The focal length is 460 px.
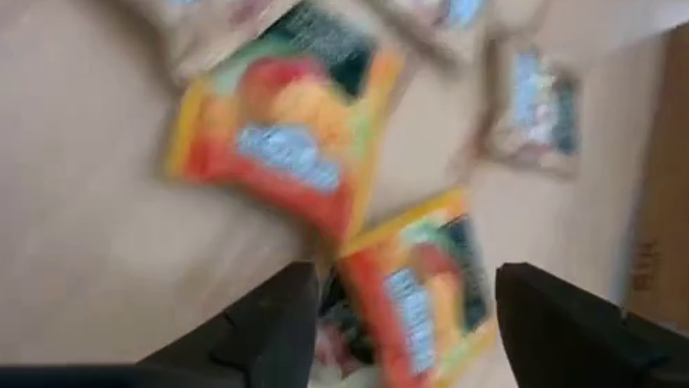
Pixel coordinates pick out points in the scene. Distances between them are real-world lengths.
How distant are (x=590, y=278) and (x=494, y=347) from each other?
0.091 m

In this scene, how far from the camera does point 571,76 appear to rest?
0.837 feet

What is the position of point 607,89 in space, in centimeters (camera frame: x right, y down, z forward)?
(16.8, -6.6, 28.3)

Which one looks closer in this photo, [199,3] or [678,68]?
[199,3]

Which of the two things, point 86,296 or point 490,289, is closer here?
point 86,296

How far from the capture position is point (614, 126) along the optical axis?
0.282 meters

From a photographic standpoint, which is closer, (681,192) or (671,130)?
(681,192)

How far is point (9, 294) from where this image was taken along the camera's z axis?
101 millimetres

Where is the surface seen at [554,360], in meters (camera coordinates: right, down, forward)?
(0.036, 0.029, 0.077)

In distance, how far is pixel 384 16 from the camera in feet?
0.573

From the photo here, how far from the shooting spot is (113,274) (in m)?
0.113

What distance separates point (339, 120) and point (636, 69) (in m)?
0.270

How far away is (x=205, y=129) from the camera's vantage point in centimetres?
12.3

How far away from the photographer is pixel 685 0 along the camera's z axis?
0.394m

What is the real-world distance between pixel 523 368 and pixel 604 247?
0.207m

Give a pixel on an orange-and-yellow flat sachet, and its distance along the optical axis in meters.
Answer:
(418, 296), 0.151 meters

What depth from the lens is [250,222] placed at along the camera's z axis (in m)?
0.135

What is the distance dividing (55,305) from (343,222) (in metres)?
0.078
